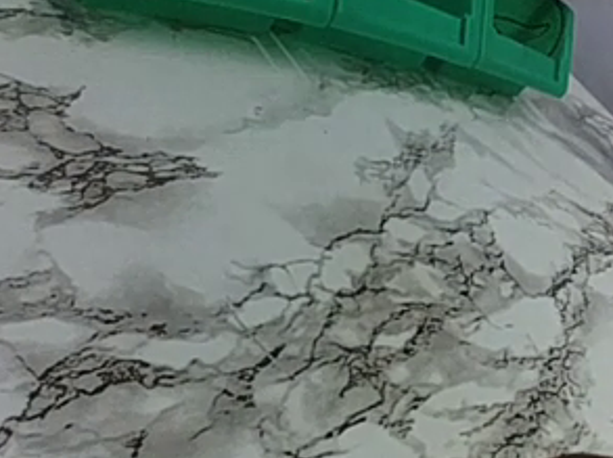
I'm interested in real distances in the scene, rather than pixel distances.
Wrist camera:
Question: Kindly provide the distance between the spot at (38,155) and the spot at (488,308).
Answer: Just about 6.9 inches.

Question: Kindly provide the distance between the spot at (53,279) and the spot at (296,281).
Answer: Just about 3.1 inches.

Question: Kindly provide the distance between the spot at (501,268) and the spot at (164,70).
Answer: Just about 6.5 inches.

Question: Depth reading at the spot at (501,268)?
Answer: Maybe 11.8 inches.

